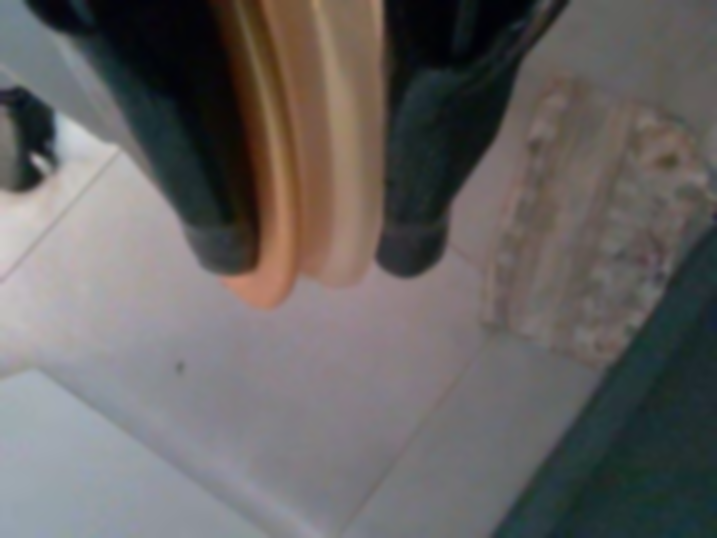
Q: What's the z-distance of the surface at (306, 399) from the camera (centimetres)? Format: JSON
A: {"result_cm": 66.1}
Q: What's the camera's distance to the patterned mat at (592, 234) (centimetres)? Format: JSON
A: {"result_cm": 70.3}
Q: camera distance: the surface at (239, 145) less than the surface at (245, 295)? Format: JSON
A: {"result": true}
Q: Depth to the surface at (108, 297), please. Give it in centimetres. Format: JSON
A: {"result_cm": 62.4}
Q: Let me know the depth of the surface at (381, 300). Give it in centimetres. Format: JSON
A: {"result_cm": 68.5}
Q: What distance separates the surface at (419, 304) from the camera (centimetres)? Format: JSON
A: {"result_cm": 69.3}
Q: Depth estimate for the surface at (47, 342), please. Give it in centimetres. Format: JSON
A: {"result_cm": 61.4}
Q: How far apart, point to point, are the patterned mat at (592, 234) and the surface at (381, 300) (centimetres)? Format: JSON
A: {"result_cm": 34.4}
